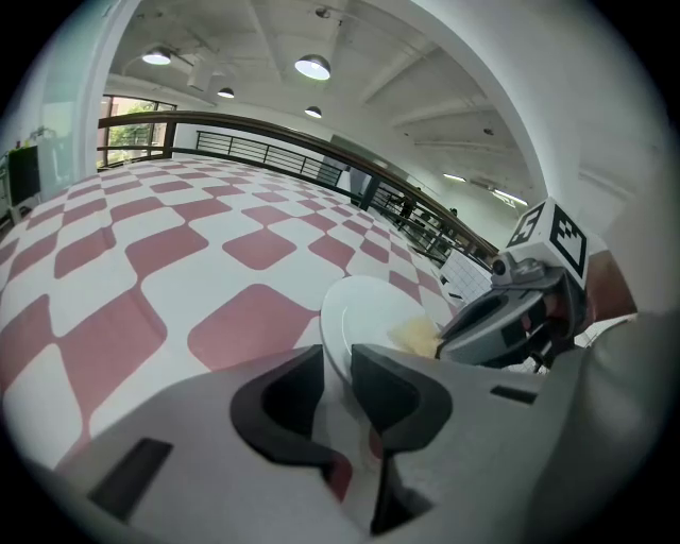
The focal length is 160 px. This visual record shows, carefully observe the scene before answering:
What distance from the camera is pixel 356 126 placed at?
4344 millimetres

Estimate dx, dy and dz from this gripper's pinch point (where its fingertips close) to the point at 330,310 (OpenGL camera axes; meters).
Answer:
(-0.014, 0.015, -0.031)

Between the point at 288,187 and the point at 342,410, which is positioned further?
the point at 288,187

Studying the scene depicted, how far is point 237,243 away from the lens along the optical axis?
0.17 m

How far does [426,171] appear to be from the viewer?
5.27m

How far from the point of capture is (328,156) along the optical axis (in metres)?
0.81

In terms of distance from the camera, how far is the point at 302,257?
0.20 m

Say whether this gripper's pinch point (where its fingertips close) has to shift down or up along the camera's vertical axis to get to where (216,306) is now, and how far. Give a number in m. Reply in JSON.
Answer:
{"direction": "up", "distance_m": 0.024}

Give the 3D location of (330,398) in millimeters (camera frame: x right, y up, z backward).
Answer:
(-5, -86, -88)

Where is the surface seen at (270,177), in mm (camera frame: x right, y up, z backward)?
(-248, 333, -517)

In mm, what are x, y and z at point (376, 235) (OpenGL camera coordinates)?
(107, 92, -431)

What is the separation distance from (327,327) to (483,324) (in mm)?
130

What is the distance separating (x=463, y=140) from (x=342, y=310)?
18.657 ft

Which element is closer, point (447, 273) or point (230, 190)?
point (230, 190)

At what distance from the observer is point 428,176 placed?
5.38m

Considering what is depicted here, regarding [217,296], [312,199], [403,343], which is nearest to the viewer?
[217,296]

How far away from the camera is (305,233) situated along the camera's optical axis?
0.26 meters

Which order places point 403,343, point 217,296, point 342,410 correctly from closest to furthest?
point 342,410, point 217,296, point 403,343

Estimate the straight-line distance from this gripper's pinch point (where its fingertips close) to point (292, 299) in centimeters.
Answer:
6.5

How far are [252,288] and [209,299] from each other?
0.04 m

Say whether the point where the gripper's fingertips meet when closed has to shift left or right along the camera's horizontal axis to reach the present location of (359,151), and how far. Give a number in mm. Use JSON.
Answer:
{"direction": "right", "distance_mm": 756}

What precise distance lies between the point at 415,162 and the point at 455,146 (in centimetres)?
181.5

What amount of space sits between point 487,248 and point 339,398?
7.176ft

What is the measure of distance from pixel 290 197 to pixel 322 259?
0.912 ft

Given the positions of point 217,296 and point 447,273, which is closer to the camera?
point 217,296

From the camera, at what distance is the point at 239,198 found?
0.28m

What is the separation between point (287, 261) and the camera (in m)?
0.18
